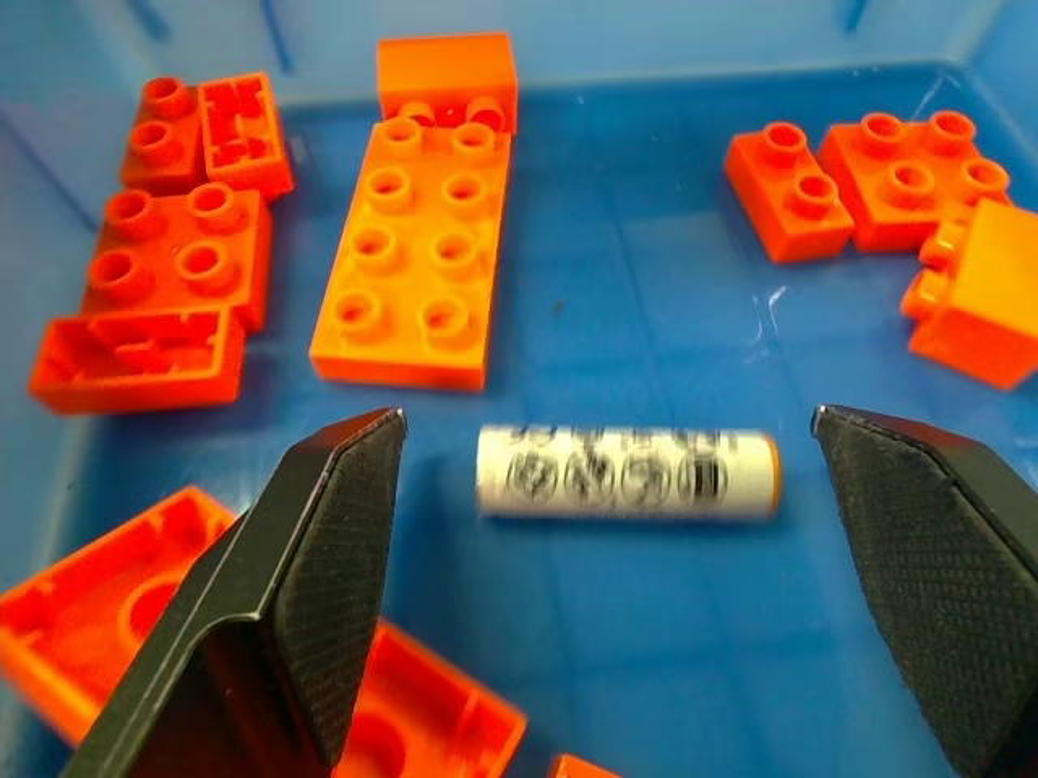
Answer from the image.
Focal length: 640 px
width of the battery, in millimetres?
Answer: 15 mm
